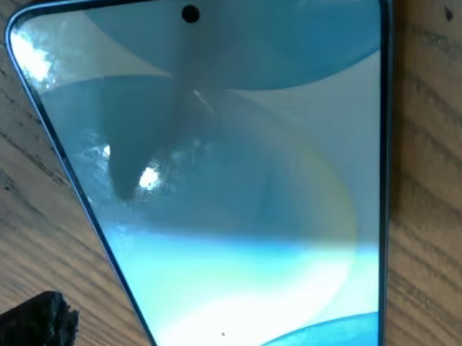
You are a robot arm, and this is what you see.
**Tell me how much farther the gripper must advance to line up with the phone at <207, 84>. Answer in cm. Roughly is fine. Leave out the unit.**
2

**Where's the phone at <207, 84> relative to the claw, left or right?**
left

